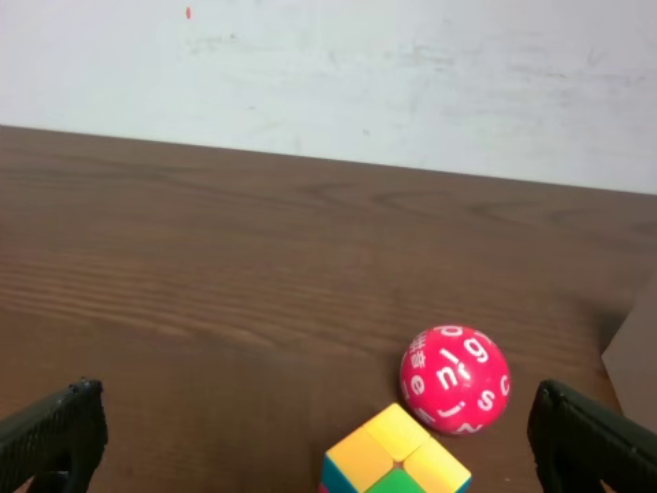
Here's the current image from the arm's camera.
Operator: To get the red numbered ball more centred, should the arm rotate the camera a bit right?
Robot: yes
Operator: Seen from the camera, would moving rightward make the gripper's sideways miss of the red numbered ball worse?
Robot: no
